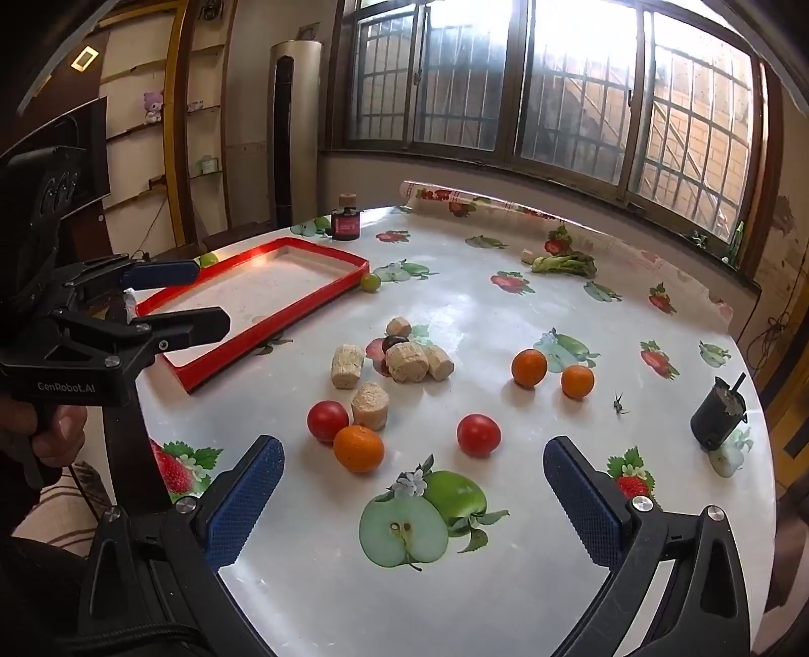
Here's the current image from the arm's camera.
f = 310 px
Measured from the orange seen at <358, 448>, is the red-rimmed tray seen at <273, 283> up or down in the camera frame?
up
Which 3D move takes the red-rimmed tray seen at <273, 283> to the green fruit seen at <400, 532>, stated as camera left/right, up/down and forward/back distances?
19.4 cm right; 21.4 cm down; 23.8 cm back
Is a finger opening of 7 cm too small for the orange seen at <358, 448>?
no
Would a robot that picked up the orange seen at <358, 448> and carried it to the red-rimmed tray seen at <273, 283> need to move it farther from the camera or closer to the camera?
farther
